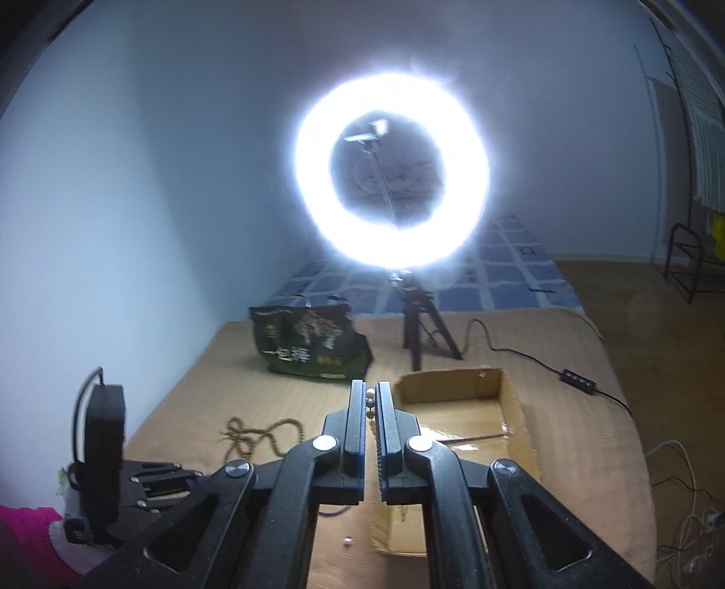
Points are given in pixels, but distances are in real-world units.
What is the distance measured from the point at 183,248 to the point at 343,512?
0.749 m

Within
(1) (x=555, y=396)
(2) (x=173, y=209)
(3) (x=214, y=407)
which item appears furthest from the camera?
(2) (x=173, y=209)

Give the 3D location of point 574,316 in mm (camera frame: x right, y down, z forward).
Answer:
(481, 4, 508)

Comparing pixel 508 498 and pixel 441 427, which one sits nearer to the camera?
pixel 508 498

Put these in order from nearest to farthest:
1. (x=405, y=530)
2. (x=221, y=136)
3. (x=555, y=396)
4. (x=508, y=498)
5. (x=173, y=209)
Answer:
1. (x=508, y=498)
2. (x=405, y=530)
3. (x=555, y=396)
4. (x=173, y=209)
5. (x=221, y=136)

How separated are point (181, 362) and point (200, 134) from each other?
28.09 inches

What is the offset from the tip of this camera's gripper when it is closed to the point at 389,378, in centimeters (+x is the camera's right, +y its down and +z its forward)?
(4.4, 7.9, 37.4)

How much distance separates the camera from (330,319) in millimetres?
479

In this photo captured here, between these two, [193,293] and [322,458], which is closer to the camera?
[322,458]

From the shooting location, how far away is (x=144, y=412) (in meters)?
0.510

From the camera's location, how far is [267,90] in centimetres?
88.6

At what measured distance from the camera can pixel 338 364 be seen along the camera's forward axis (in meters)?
0.497

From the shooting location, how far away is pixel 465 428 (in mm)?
360

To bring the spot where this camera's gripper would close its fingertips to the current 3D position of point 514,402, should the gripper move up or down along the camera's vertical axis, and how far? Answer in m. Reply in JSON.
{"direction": "down", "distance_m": 0.080}

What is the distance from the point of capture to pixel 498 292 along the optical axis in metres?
0.685

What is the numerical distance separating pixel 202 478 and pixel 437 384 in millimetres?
339

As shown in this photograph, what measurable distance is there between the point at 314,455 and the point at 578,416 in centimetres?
43.3

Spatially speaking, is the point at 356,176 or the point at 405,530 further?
the point at 356,176

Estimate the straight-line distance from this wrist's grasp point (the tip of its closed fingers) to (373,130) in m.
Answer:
0.308

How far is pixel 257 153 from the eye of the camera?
35.59 inches

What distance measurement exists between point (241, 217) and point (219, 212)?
0.103 meters

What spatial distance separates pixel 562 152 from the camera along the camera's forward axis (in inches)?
42.97

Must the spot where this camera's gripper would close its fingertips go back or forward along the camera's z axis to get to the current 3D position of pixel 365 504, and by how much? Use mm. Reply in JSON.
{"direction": "forward", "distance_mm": 170}

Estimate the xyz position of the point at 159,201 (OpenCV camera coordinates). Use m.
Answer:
(-0.554, -0.307, 0.552)

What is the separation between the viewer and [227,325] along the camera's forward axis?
795 millimetres

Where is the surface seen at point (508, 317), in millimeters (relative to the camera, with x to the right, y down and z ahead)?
(322, 6, 566)

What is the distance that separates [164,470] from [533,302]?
76.3cm
